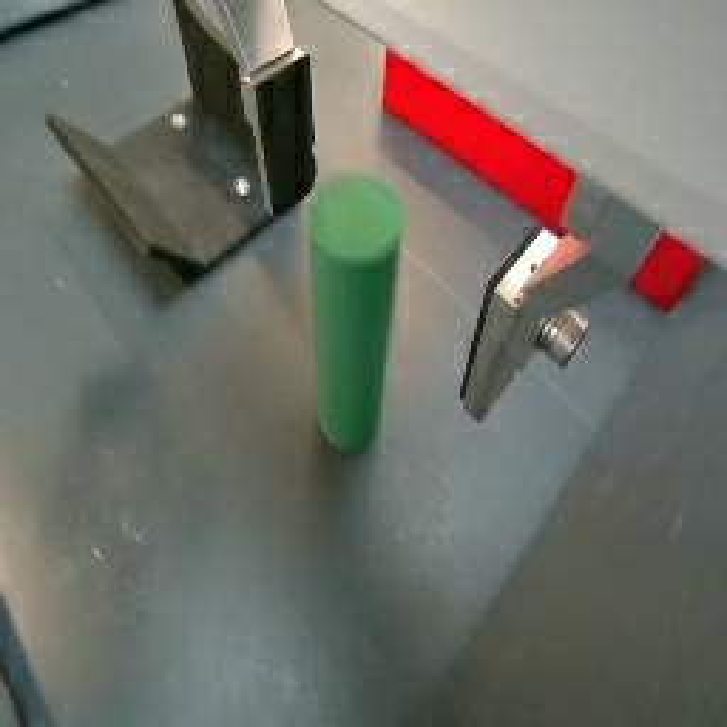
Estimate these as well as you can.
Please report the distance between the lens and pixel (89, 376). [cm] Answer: 23.5 cm
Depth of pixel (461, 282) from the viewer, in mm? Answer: 273 mm
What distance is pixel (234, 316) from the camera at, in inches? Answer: 10.1 in
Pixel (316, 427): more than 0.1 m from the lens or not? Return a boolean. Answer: true
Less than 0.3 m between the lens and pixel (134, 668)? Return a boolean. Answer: true
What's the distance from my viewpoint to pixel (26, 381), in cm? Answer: 23.3 cm
